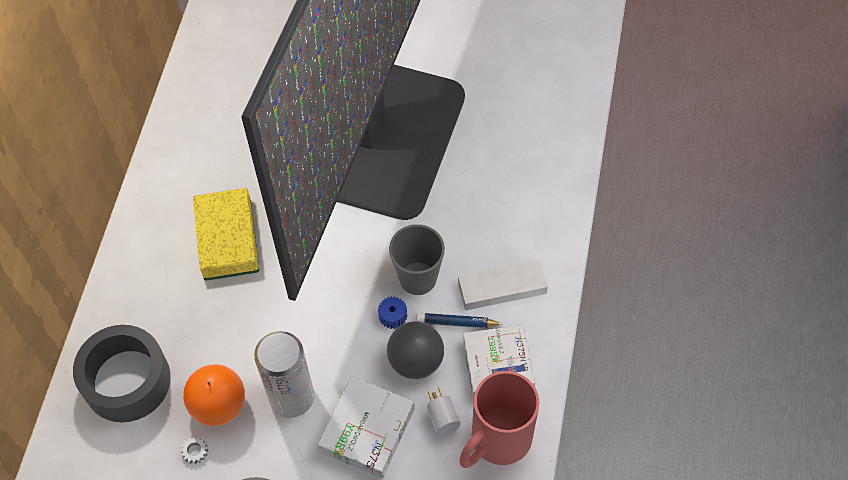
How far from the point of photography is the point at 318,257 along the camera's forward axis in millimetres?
1512

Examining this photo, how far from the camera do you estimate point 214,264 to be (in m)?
1.474

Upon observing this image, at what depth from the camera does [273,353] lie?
1.307m

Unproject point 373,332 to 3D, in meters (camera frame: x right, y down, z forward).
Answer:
(-0.060, 0.111, 1.463)

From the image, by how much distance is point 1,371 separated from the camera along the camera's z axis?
1737 millimetres

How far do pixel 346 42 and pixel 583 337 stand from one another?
102.0 cm

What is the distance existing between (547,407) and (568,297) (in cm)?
14.4

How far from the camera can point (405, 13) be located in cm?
150.5

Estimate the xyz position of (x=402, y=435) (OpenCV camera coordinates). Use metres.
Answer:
(-0.025, 0.224, 1.400)

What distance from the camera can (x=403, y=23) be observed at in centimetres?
151.0

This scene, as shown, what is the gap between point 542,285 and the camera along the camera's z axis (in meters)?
1.468

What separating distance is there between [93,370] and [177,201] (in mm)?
247

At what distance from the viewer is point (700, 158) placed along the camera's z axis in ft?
7.628

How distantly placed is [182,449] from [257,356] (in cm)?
17.0

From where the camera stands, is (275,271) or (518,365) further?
(275,271)

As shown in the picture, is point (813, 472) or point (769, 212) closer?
point (813, 472)

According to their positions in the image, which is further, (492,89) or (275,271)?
(492,89)
